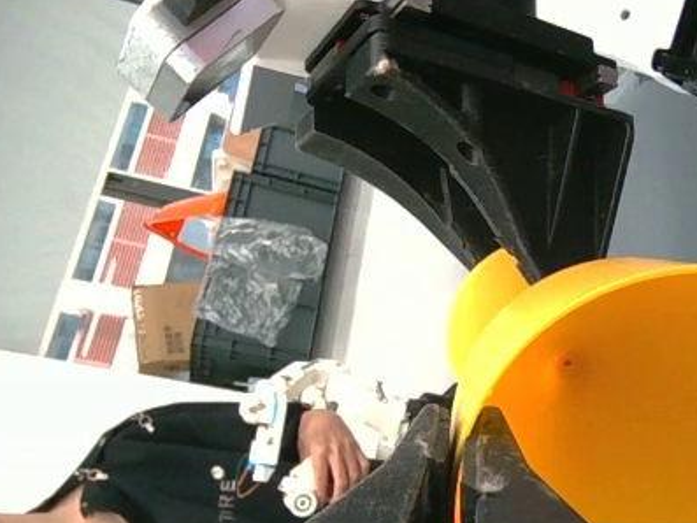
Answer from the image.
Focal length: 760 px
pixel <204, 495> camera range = 108.1 cm
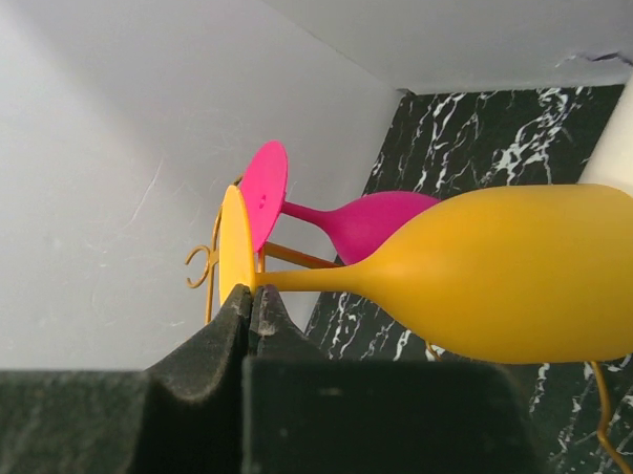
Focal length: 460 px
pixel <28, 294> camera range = 57.8 cm
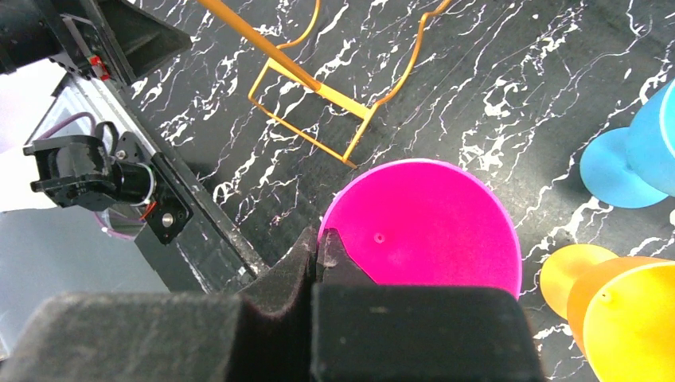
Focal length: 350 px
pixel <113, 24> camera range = 27.1 cm
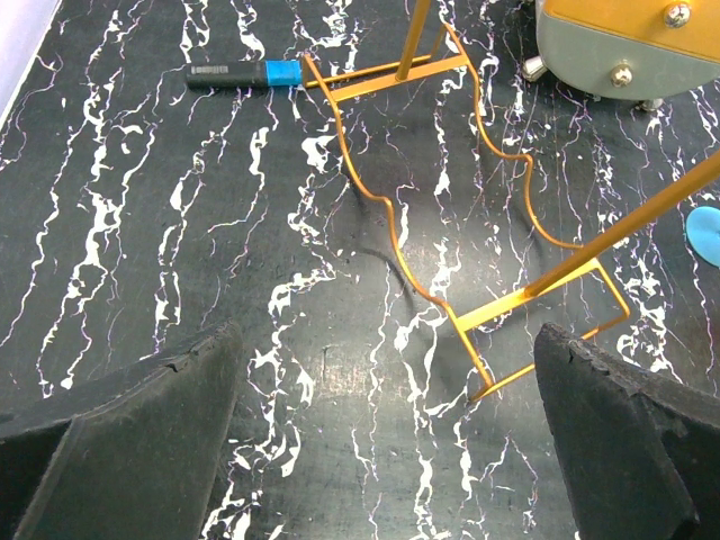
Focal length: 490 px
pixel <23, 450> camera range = 6.5 cm
